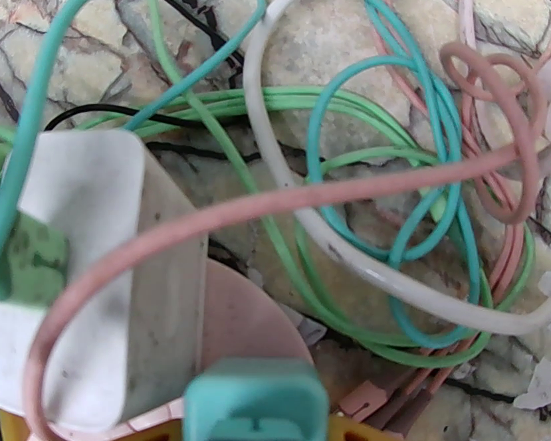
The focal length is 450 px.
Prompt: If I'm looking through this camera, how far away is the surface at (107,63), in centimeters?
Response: It's 17.8cm away.

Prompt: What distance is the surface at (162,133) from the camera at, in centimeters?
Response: I'd estimate 16.8cm.

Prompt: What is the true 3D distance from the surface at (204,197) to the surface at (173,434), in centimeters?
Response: Just about 9.7cm.

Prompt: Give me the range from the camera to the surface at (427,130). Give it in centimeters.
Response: Close to 16.3cm.

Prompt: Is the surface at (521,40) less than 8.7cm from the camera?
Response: No

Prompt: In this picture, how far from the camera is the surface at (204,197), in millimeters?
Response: Approximately 161mm.

